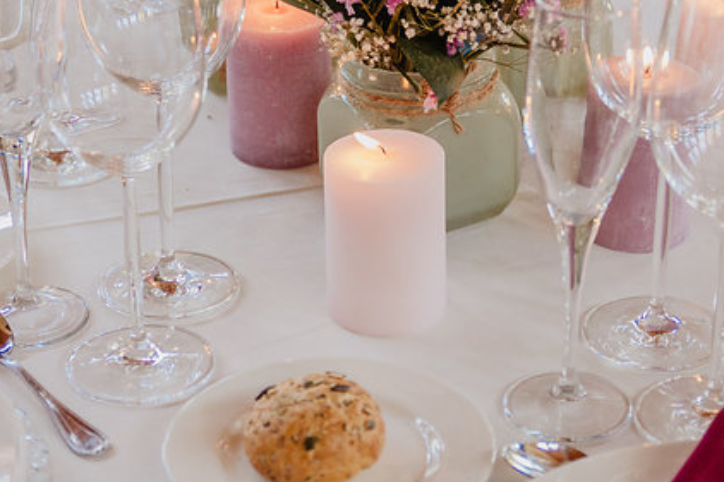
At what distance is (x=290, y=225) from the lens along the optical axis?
4.31ft

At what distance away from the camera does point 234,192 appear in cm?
136

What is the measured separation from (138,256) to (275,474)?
23cm

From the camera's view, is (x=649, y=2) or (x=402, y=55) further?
(x=402, y=55)

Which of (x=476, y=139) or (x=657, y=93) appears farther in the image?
(x=476, y=139)

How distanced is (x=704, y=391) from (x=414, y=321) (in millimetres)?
214

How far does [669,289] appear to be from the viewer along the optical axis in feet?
4.04

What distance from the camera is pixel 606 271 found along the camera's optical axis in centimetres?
125

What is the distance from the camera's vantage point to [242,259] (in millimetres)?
1265

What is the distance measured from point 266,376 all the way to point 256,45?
1.33 feet

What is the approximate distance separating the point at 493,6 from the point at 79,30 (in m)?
0.33

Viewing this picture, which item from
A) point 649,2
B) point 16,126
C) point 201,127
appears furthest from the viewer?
point 201,127

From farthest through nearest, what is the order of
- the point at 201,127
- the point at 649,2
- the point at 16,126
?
1. the point at 201,127
2. the point at 16,126
3. the point at 649,2

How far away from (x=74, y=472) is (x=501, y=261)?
41 centimetres

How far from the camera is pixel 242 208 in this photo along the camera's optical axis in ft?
4.39

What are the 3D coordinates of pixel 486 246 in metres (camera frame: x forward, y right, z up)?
(1.29, 0.10, 0.00)

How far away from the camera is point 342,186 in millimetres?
1137

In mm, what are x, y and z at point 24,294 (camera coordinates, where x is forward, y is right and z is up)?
(1200, -259, -41)

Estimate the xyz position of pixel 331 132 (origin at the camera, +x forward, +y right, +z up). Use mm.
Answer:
(1294, -25, 89)

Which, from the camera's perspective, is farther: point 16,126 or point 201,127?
point 201,127

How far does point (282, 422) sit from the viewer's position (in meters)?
0.97

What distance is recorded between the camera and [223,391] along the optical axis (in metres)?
1.04

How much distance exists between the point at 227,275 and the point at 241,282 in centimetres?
1
